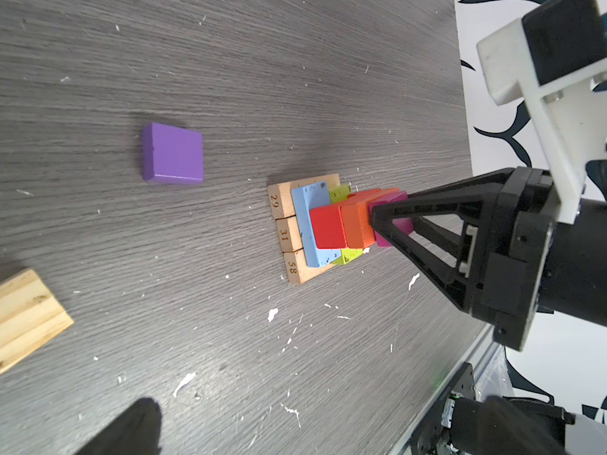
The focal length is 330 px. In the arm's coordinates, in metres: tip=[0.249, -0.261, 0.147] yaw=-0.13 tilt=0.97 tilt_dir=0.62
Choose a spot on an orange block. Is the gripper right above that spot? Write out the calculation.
Orange block: at (354, 212)
Going straight down, the gripper lands at: (136, 350)
Offset right in the image ≈ 0.106 m
Offset up in the image ≈ 0.077 m
Image right, in the arm's axes = (cos(yaw), sin(yaw)) = (cos(-0.13), sin(-0.13)) = (0.992, -0.130)
Image up, in the arm's axes = (-sin(yaw), cos(yaw)) = (0.130, 0.992)
Move = offset right × image right + offset up × image up = 0.106 × (0.992, -0.130) + 0.077 × (0.130, 0.992) = (0.115, 0.063) m
New position = tip + move = (0.249, -0.261) + (0.115, 0.063) = (0.364, -0.198) m
Length of the move = √(0.115² + 0.063²) = 0.131 m
Lined up (within 0.02 m)? 0.131 ≥ 0.02, so no
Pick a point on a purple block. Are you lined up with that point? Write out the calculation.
Purple block: at (171, 145)
Going straight down, the gripper lands at: (136, 350)
Offset right in the image ≈ 0.005 m
Offset up in the image ≈ 0.109 m
Image right, in the arm's axes = (cos(yaw), sin(yaw)) = (cos(-0.13), sin(-0.13)) = (0.992, -0.130)
Image up, in the arm's axes = (-sin(yaw), cos(yaw)) = (0.130, 0.992)
Move = offset right × image right + offset up × image up = 0.005 × (0.992, -0.130) + 0.109 × (0.130, 0.992) = (0.019, 0.107) m
New position = tip + move = (0.249, -0.261) + (0.019, 0.107) = (0.268, -0.154) m
Length of the move = √(0.019² + 0.107²) = 0.109 m
Lined up (within 0.02 m)? 0.109 ≥ 0.02, so no
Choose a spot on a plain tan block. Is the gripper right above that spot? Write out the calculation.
Plain tan block: at (16, 317)
Going straight down, the gripper lands at: (136, 350)
Offset right in the image ≈ -0.053 m
Offset up in the image ≈ 0.022 m
Image right, in the arm's axes = (cos(yaw), sin(yaw)) = (cos(-0.13), sin(-0.13)) = (0.992, -0.130)
Image up, in the arm's axes = (-sin(yaw), cos(yaw)) = (0.130, 0.992)
Move = offset right × image right + offset up × image up = -0.053 × (0.992, -0.130) + 0.022 × (0.130, 0.992) = (-0.050, 0.029) m
New position = tip + move = (0.249, -0.261) + (-0.050, 0.029) = (0.199, -0.232) m
Length of the move = √((-0.050)² + 0.029²) = 0.058 m
Lined up (within 0.02 m)? 0.058 ≥ 0.02, so no
